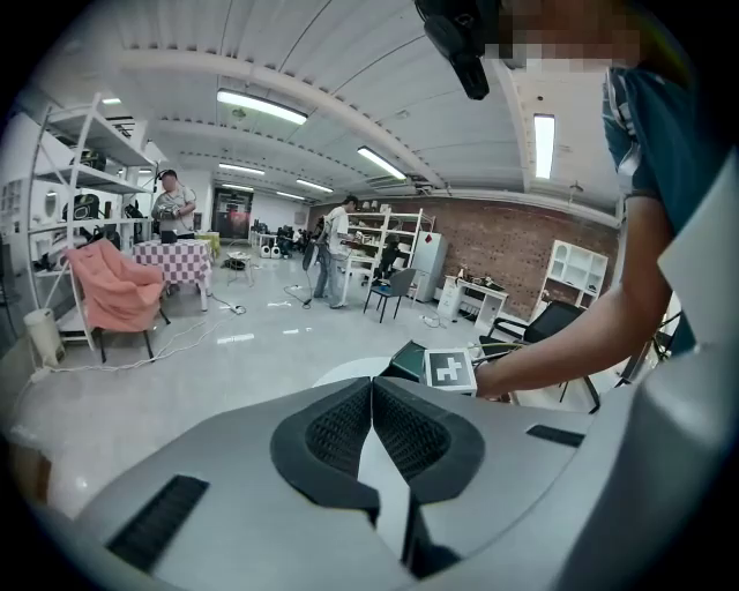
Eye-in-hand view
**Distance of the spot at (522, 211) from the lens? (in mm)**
4403 mm

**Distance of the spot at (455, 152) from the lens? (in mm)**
3848 mm

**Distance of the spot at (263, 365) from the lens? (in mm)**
1807 mm

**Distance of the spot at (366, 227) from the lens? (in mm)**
7709 mm

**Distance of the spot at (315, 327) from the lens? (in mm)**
3007 mm

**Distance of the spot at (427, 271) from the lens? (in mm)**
6077 mm

